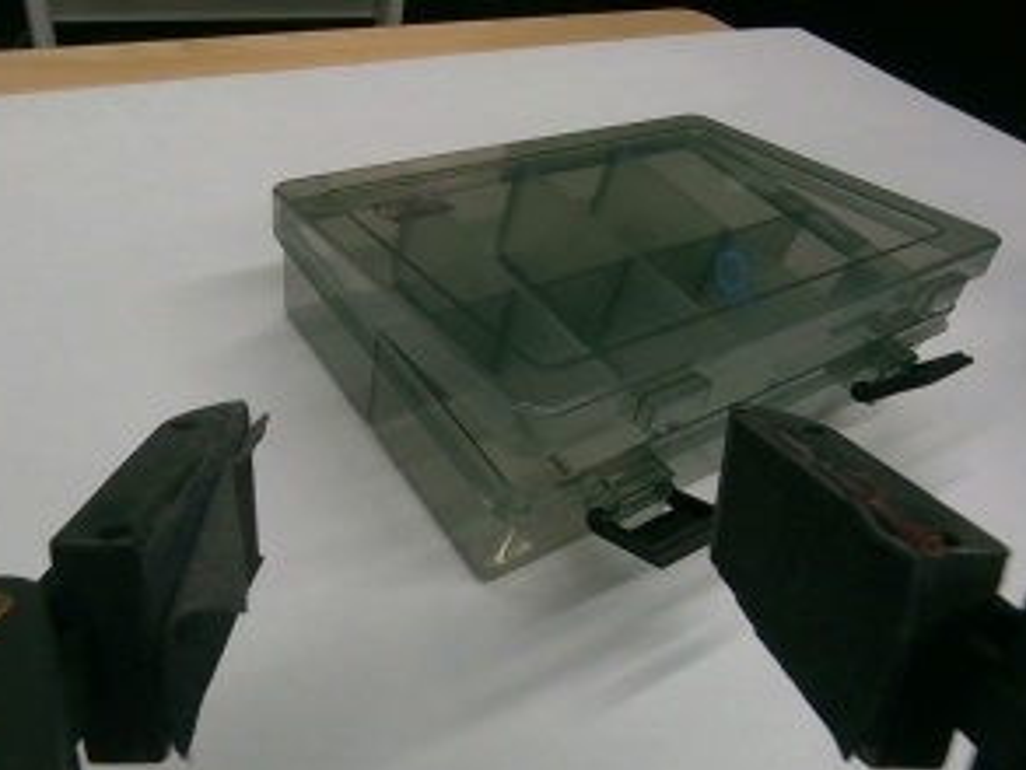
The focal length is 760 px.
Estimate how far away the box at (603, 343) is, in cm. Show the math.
Actual span ≈ 20.2 cm
Endpoints: (340, 387), (965, 283)
Apparent span = √((965 − 340)² + (387 − 283)²) = 634 px
Distance = focal length × actual span / apparent span = 760 × 20.2 / 634 = 24.2 cm
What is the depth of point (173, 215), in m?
0.30
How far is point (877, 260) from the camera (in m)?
0.23
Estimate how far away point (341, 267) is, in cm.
21.5
